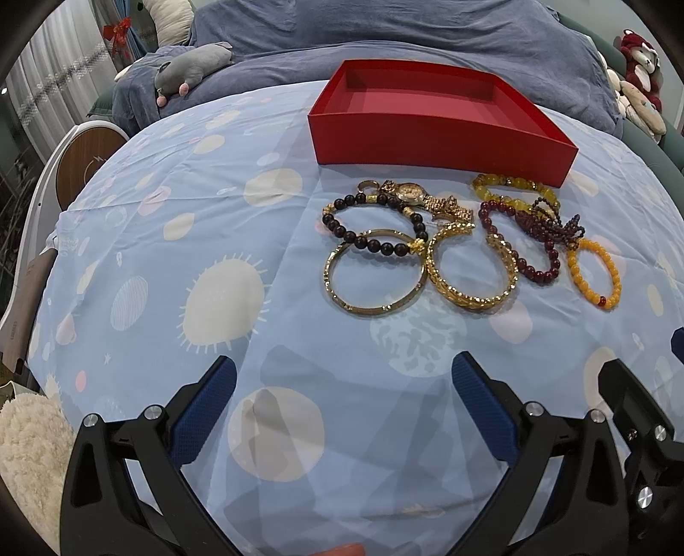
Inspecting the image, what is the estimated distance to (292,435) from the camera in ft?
0.35

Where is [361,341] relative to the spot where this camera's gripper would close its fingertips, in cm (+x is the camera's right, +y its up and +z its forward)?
(1.0, 0.3, 0.1)

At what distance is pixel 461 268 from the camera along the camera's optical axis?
147 millimetres

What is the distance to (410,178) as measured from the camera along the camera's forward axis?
195 millimetres

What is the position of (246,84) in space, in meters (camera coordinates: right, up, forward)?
(-0.338, 0.688, 0.703)

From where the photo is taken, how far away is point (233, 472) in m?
0.10

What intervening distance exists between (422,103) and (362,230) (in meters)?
0.25

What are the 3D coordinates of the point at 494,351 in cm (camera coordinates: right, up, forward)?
(8.1, -3.9, 11.9)

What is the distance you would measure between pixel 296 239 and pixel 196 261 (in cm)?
7.8

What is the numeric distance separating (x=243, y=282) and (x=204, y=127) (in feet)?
1.09

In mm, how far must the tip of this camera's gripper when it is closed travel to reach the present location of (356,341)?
8

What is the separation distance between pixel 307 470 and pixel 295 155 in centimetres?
24.9

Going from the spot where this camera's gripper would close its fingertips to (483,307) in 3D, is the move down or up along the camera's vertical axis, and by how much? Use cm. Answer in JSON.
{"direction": "up", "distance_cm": 1.9}

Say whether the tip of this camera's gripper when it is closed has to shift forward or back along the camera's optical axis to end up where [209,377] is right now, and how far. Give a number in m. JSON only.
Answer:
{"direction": "back", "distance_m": 0.043}

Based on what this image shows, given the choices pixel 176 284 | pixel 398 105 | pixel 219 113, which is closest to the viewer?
pixel 176 284

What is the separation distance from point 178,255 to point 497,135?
0.27 m

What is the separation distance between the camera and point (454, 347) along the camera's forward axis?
12.3cm

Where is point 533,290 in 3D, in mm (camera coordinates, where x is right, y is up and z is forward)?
(121, -8, 133)

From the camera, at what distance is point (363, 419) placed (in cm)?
11.0

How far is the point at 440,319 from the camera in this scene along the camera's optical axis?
0.13 meters

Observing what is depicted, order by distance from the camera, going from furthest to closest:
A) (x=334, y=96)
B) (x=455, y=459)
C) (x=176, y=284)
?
(x=334, y=96) → (x=176, y=284) → (x=455, y=459)

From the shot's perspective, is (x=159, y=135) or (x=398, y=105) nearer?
(x=398, y=105)

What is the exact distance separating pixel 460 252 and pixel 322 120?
14.1cm

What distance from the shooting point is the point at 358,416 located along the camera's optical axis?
111mm

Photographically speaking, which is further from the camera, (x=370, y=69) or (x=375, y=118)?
(x=370, y=69)

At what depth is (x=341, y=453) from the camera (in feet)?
0.33

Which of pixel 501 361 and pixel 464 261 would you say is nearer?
pixel 501 361
